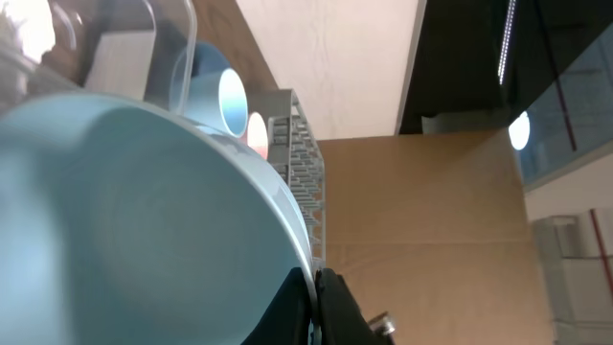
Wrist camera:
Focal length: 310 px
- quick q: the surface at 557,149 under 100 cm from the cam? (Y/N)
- N
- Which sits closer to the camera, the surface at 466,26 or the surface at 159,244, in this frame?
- The surface at 159,244
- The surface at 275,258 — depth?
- 13 cm
